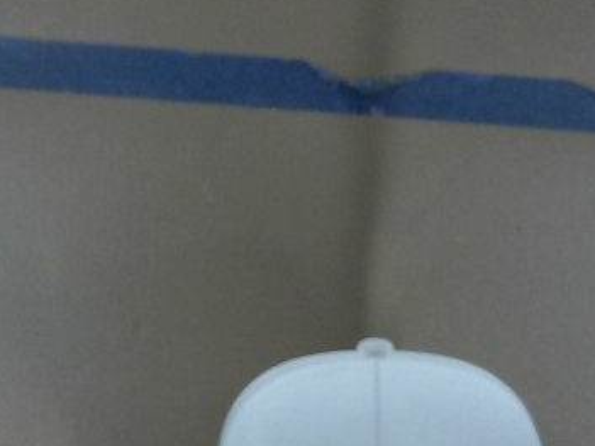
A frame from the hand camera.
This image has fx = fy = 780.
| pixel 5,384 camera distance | 7in |
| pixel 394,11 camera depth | 6in |
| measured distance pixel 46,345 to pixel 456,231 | 4in |
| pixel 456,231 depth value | 7in |
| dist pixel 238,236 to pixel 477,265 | 2in |
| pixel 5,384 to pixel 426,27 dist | 5in |
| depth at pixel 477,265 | 7in |
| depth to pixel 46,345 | 7in |
